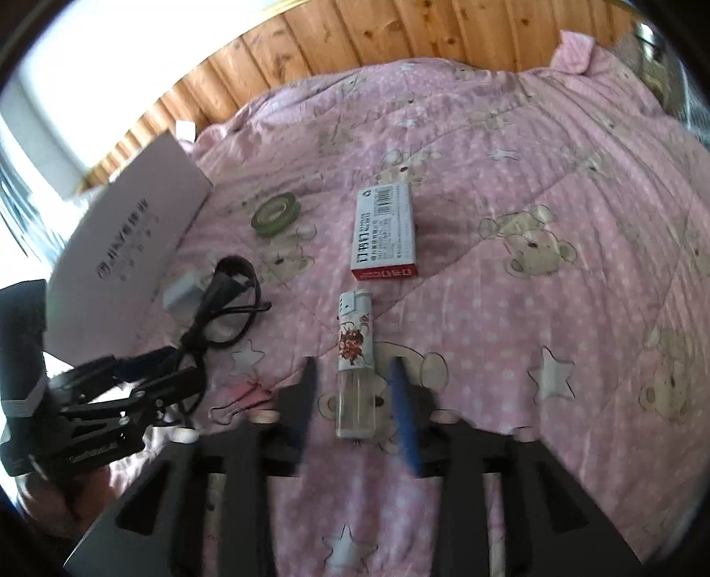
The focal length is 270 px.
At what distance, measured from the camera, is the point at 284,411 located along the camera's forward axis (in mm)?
81

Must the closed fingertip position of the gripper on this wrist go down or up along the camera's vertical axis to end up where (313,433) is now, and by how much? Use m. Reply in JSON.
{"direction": "down", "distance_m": 0.036}

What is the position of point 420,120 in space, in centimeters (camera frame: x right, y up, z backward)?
(7.8, 19.9, -26.1)

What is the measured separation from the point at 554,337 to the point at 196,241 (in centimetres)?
34.8

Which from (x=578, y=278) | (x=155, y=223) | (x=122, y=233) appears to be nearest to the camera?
(x=578, y=278)

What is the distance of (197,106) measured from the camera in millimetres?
440

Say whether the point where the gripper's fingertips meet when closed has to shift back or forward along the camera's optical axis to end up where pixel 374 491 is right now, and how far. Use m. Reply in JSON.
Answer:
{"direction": "back", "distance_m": 0.026}

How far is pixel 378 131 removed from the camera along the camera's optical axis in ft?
0.898

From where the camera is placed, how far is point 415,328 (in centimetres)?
14.3

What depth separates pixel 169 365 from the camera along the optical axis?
17.8 centimetres

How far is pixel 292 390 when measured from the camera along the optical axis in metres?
0.091

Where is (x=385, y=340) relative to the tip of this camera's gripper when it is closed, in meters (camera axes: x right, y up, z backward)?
(0.017, 0.012, -0.015)

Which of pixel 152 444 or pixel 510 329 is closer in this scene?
pixel 510 329

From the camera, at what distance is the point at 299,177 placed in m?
0.268

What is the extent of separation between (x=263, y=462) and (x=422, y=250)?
0.476ft

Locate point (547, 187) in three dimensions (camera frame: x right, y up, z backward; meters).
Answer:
(0.149, 0.082, -0.158)

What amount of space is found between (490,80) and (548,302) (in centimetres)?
36.5

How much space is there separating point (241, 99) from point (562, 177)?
58.2 centimetres

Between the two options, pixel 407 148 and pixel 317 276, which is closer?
pixel 317 276

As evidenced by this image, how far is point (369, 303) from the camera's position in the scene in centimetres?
15.3

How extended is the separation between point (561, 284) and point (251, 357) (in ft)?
0.642

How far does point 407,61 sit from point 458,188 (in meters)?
0.319

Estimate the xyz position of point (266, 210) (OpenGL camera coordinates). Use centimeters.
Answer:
(-8.2, 8.1, -24.8)

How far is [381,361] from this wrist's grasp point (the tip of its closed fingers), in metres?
0.017

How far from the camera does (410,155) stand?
0.226 m

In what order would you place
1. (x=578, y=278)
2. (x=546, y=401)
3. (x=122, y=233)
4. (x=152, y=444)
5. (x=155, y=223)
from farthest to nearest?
(x=155, y=223), (x=122, y=233), (x=152, y=444), (x=578, y=278), (x=546, y=401)
